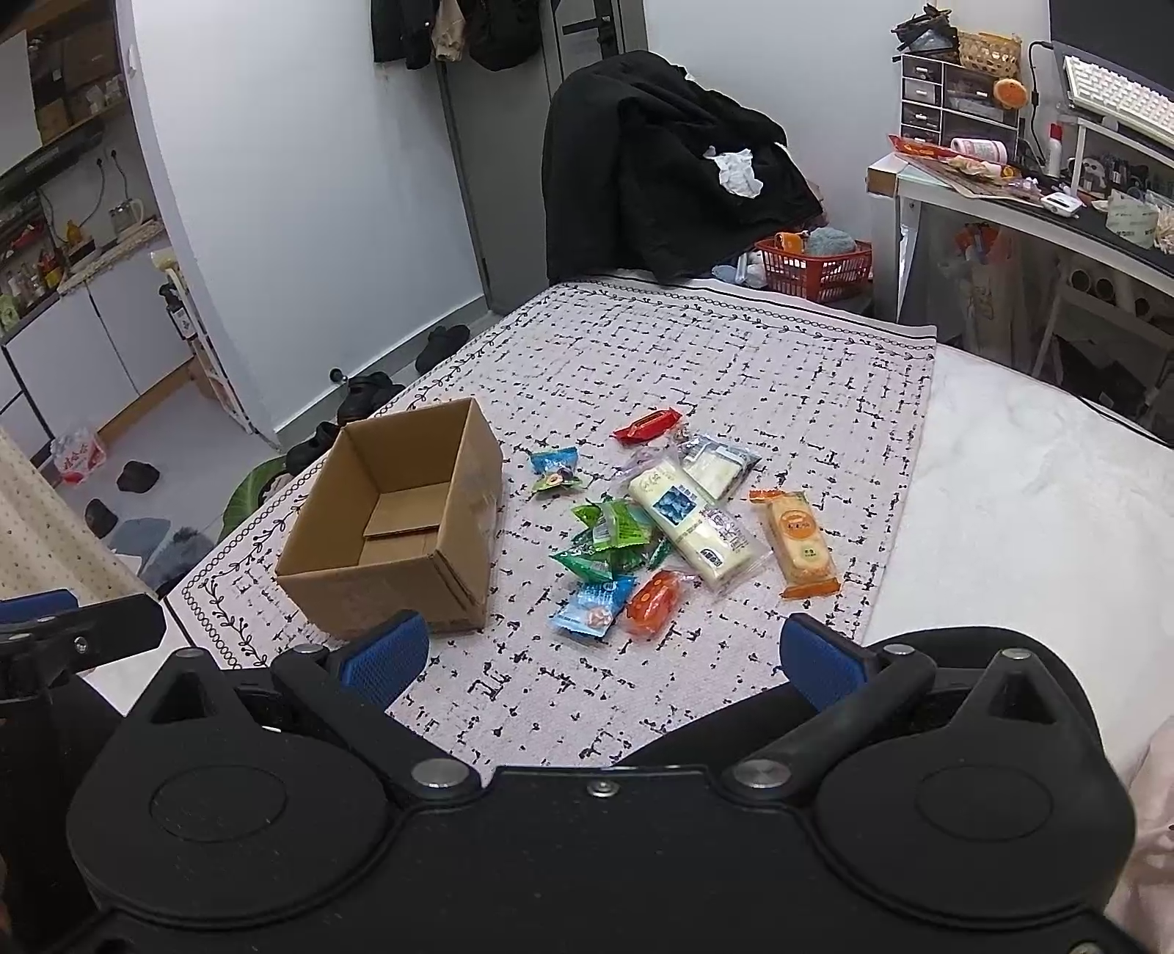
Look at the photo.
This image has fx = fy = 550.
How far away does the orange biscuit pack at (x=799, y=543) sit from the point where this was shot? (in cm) 41.1cm
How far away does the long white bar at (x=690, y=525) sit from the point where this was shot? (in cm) 43.1cm
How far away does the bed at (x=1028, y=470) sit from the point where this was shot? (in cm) 46.0cm
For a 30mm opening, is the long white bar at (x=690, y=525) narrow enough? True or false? False
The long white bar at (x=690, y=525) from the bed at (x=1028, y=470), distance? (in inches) 15.5in
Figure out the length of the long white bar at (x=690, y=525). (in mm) 118mm
